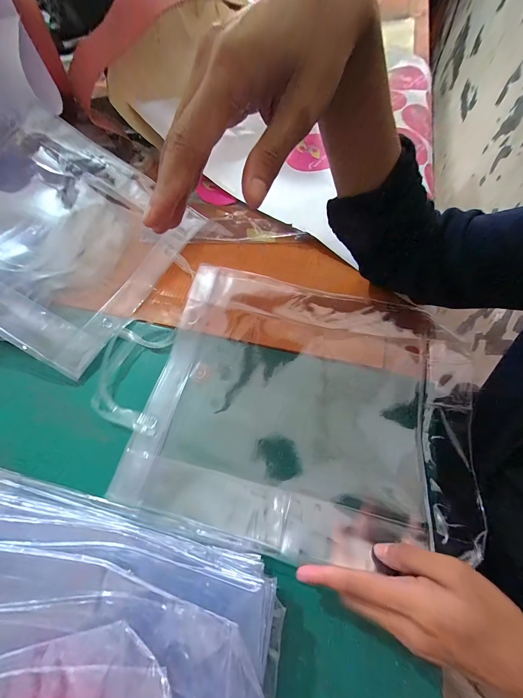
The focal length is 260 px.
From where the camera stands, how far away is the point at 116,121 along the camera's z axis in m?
0.42

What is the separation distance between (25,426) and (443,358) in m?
0.47

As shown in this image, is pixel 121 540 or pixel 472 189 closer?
pixel 121 540

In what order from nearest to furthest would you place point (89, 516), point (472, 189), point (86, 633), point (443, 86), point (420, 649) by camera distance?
point (420, 649)
point (86, 633)
point (89, 516)
point (472, 189)
point (443, 86)

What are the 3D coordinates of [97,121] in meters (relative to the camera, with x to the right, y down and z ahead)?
(-0.264, -0.366, 0.411)

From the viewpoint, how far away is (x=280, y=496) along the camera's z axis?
0.787 ft

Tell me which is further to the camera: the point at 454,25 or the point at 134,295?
the point at 454,25

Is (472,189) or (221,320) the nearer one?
(221,320)

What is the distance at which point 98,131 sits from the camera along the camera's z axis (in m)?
0.42

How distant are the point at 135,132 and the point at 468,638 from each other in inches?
27.44

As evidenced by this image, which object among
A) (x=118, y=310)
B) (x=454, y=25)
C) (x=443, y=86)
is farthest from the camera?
(x=443, y=86)

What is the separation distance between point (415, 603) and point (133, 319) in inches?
14.50

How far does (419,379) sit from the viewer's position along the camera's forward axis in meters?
0.27

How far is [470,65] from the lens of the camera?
108.6 centimetres

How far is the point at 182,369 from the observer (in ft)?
0.96

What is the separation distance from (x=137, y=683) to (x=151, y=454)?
0.15 m

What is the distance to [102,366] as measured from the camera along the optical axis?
305 mm

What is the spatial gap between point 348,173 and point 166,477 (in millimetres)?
319

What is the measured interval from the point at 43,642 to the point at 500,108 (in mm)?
1599

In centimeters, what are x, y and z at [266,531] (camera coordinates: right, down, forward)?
(0.4, 15.7, 21.9)

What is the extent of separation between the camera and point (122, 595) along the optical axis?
205 millimetres

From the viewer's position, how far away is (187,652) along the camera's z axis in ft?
0.56

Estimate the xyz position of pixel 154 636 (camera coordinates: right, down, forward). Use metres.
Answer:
(-0.075, 0.202, 0.180)
